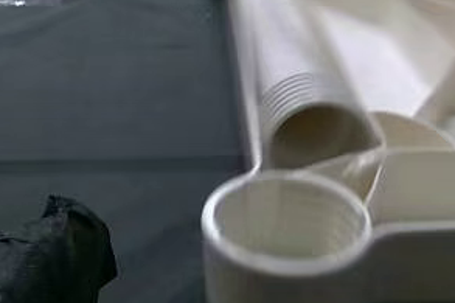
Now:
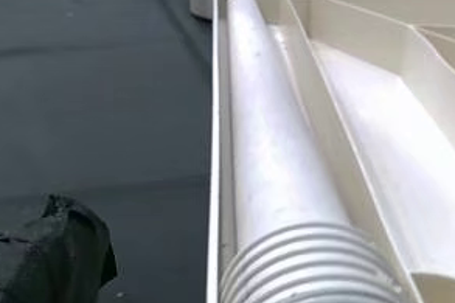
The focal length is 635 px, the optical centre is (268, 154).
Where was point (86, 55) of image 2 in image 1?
[230, 51]
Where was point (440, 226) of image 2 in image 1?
out of view
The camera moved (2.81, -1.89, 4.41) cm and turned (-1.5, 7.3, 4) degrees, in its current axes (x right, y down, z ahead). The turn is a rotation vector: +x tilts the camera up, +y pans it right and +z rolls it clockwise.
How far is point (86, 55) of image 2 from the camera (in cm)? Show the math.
Same point in image 1: (230, 51)
Lens distortion: small
Corrected for the turn = (230, 51) rotated by (1.5, -7.3, -4) degrees = (140, 38)
Disparity in x = 140 - 86 = 54 px
Pixels from centre = 140 - 268 = -128 px
Depth = (focal length × move right - pixels from centre × move ahead) / disparity = (635 × 2.81 - (-128) × 4.41) / 54 = (1784.35 - (-564.48)) / 54 = 2348.83 / 54 = 43.5 cm
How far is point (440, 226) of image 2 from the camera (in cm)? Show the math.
Same point in image 1: out of view, so can't triangulate
Depth by eye ≈ 24.6 cm
